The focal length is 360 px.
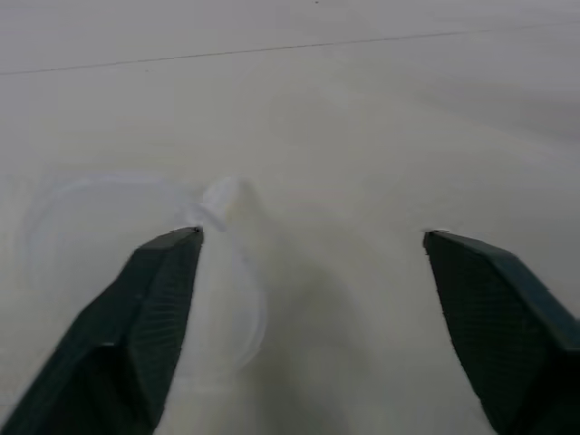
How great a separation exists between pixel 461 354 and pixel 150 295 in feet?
0.223

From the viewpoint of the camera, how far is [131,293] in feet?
0.205

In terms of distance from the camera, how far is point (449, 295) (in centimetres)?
8.7

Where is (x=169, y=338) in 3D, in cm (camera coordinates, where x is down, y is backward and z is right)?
(2.4, -7.2, -2.4)

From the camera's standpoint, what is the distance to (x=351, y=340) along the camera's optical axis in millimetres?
119

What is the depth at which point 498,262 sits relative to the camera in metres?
0.070

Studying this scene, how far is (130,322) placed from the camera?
58mm

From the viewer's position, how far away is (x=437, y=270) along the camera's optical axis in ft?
0.307

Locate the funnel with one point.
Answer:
(223, 299)

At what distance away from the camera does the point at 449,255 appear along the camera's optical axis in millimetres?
87

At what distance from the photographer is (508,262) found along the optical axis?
70mm

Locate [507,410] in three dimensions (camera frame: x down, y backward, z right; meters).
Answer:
(0.035, -0.065, 0.040)
